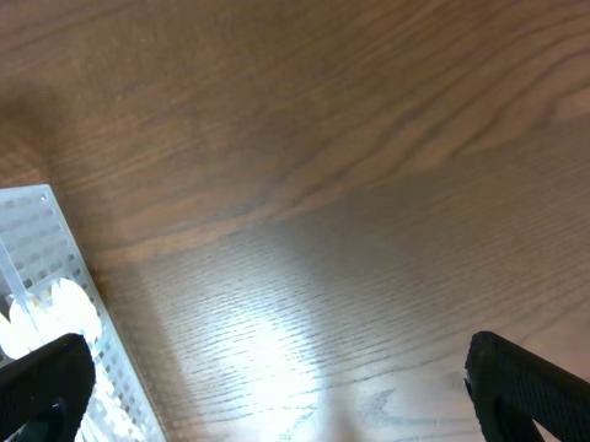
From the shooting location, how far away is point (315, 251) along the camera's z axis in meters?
0.332

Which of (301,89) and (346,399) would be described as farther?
(346,399)

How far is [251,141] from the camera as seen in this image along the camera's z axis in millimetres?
313

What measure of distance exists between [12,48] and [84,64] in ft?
0.191

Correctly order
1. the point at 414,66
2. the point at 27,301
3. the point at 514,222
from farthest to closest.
the point at 514,222
the point at 414,66
the point at 27,301

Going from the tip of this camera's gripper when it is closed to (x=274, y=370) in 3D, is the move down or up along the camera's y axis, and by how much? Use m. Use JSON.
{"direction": "down", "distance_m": 0.100}

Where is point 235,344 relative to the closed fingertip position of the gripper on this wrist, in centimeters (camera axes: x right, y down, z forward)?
(-4.7, 7.5, 25.7)

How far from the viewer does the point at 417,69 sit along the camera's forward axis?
30.0cm

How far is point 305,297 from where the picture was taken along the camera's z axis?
342 millimetres

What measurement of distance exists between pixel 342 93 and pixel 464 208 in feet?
0.433

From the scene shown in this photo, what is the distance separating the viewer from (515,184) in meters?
0.319

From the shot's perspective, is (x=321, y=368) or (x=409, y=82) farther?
(x=321, y=368)

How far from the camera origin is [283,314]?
1.133ft

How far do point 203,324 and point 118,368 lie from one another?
0.268 feet

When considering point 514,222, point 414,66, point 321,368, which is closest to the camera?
point 414,66

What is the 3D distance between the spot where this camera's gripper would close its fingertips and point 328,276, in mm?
245

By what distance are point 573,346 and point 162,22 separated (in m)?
0.425

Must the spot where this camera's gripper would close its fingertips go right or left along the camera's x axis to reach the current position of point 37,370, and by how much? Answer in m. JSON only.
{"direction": "left", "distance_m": 0.043}

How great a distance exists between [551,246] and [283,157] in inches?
8.90

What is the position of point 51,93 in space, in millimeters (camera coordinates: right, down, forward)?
(-195, -102, 304)

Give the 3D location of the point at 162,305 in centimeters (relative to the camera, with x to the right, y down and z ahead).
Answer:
(-11.6, 7.4, 34.4)

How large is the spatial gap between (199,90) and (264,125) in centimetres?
5.7

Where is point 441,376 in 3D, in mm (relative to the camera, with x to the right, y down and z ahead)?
(128, 136, 357)

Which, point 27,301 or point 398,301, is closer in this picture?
point 27,301

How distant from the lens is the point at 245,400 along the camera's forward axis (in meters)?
0.365

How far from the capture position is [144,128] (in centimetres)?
31.1

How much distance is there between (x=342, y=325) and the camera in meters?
0.347
